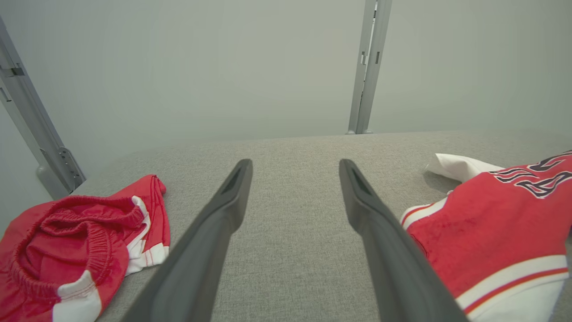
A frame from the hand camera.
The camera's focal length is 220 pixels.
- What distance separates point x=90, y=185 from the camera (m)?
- about 0.338m
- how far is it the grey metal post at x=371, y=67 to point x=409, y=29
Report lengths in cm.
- about 14.3cm
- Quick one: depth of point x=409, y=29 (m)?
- about 0.623m
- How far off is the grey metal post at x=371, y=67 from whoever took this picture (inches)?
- about 26.4in
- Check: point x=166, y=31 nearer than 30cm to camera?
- nope
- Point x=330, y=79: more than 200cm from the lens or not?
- nope
